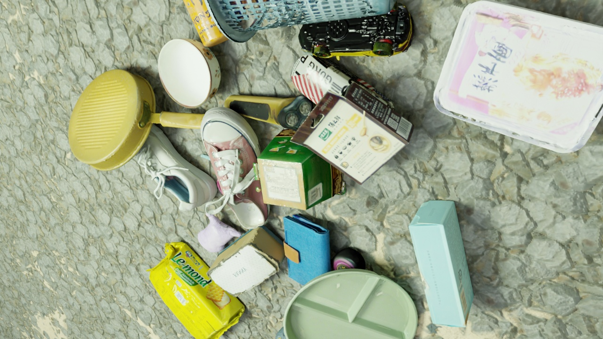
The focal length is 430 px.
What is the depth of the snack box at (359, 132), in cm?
59.4
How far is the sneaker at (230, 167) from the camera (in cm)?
73.6
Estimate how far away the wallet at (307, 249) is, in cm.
77.3
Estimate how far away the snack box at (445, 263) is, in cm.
63.8
